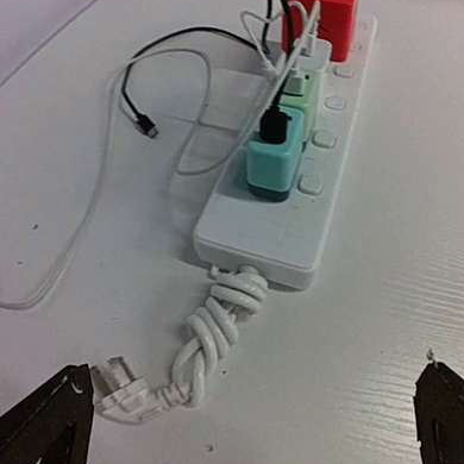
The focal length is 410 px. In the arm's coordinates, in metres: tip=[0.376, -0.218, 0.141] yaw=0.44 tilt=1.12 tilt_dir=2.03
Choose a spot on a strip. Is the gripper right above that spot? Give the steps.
Strip: pixel (332, 175)
Where the gripper would land: (267, 431)
Gap right in the picture: about 0.048 m
Gap up in the picture: about 0.158 m
Picture right, in the arm's axes = (cos(yaw), sin(yaw)) = (cos(0.44), sin(0.44)) = (0.905, 0.426)
Picture up, in the arm's axes = (-sin(yaw), cos(yaw)) = (-0.426, 0.905)
Move = gap right * picture right + gap up * picture up = 0.048 * (0.905, 0.426) + 0.158 * (-0.426, 0.905) = (-0.024, 0.163) m
Target = tip + move = (0.376, -0.218) + (-0.024, 0.163) = (0.352, -0.055) m
Distance to move = sqrt((-0.024)^2 + 0.163^2) = 0.165 m
Lined up (within 0.02 m)? 0.165 >= 0.02, so no
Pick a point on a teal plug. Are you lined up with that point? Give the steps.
Teal plug: pixel (276, 151)
Where the gripper would land: (267, 431)
Gap right in the picture: about 0.010 m
Gap up in the picture: about 0.140 m
Picture right, in the arm's axes = (cos(yaw), sin(yaw)) = (cos(0.44), sin(0.44)) = (0.905, 0.426)
Picture up, in the arm's axes = (-sin(yaw), cos(yaw)) = (-0.426, 0.905)
Move = gap right * picture right + gap up * picture up = 0.010 * (0.905, 0.426) + 0.140 * (-0.426, 0.905) = (-0.051, 0.131) m
Target = tip + move = (0.376, -0.218) + (-0.051, 0.131) = (0.325, -0.087) m
Distance to move = sqrt((-0.051)^2 + 0.131^2) = 0.141 m
Lined up (within 0.02 m)? 0.141 >= 0.02, so no
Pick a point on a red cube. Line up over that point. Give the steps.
Red cube: pixel (320, 8)
Where the gripper would land: (267, 431)
Gap right in the picture: about 0.052 m
Gap up in the picture: about 0.287 m
Picture right, in the arm's axes = (cos(yaw), sin(yaw)) = (cos(0.44), sin(0.44)) = (0.905, 0.426)
Picture up, in the arm's axes = (-sin(yaw), cos(yaw)) = (-0.426, 0.905)
Move = gap right * picture right + gap up * picture up = 0.052 * (0.905, 0.426) + 0.287 * (-0.426, 0.905) = (-0.075, 0.282) m
Target = tip + move = (0.376, -0.218) + (-0.075, 0.282) = (0.301, 0.064) m
Distance to move = sqrt((-0.075)^2 + 0.282^2) = 0.292 m
Lined up before moving (within 0.02 m)? 0.292 >= 0.02, so no
